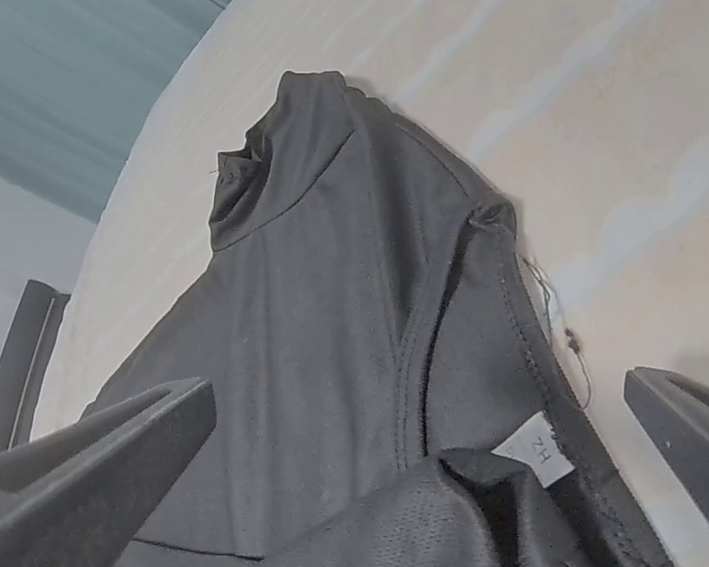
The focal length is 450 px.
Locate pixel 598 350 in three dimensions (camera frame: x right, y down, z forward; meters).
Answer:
(0.070, 0.022, 0.122)

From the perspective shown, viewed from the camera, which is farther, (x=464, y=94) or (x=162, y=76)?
(x=162, y=76)

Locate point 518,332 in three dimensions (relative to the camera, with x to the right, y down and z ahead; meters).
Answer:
(0.052, 0.017, 0.142)

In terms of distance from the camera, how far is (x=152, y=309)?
49.3cm

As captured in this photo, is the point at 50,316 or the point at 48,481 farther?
the point at 50,316

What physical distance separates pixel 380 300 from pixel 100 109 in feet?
6.83

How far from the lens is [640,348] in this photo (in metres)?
0.11

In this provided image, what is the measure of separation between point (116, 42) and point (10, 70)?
0.58m

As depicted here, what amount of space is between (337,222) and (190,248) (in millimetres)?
263

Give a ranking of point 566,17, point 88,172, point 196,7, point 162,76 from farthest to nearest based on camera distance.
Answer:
1. point 88,172
2. point 162,76
3. point 196,7
4. point 566,17

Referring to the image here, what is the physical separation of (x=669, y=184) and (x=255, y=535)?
0.21 metres

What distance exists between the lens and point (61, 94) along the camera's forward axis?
167.9 centimetres

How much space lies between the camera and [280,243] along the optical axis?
0.29 metres

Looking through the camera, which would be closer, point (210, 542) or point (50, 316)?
point (210, 542)

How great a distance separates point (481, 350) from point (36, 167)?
2.61 meters

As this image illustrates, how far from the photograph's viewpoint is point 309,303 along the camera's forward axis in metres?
0.23

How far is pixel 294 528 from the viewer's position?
18.3cm

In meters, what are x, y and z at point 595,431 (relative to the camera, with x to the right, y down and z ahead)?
(0.065, 0.044, 0.117)

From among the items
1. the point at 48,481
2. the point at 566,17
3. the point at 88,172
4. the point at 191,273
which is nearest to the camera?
the point at 48,481

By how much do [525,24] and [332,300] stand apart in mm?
163

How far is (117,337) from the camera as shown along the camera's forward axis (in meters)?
0.59

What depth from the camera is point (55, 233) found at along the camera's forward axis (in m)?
2.32

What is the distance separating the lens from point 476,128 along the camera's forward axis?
0.614 ft
